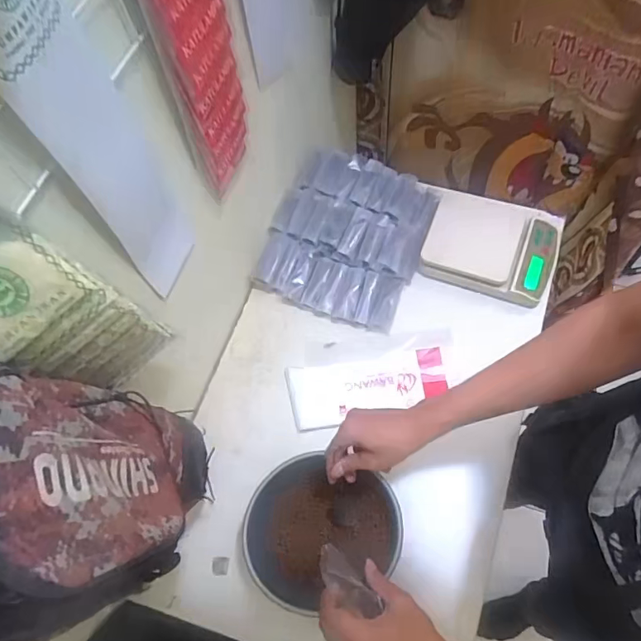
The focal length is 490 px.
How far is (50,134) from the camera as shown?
0.553 metres

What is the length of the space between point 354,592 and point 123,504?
0.850 ft

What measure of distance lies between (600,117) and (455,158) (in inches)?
14.08

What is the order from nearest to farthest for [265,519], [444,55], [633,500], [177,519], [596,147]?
[633,500]
[177,519]
[265,519]
[596,147]
[444,55]

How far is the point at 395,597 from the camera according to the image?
1.605ft

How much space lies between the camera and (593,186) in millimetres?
1071

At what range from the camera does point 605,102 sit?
0.921 m

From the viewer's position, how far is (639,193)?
3.123 ft

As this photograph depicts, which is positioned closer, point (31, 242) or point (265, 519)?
point (31, 242)

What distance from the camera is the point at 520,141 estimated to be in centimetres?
111.1

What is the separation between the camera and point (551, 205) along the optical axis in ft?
3.802

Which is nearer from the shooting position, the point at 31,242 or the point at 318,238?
the point at 31,242

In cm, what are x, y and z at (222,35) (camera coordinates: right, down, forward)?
(-10.1, -30.5, 58.3)

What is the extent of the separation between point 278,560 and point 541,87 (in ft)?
3.329

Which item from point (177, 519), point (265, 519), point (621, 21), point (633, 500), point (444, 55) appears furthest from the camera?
point (444, 55)

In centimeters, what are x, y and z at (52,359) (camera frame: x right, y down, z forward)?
(-22.1, 3.5, 43.0)

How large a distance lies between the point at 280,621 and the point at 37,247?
1.817ft

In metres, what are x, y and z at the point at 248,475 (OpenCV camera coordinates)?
(-0.106, 0.236, 0.727)

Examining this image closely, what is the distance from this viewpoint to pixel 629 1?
0.803 metres

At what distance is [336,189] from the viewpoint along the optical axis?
2.958ft

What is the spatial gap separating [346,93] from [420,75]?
0.964 feet

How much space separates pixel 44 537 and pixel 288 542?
393mm

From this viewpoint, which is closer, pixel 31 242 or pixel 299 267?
pixel 31 242
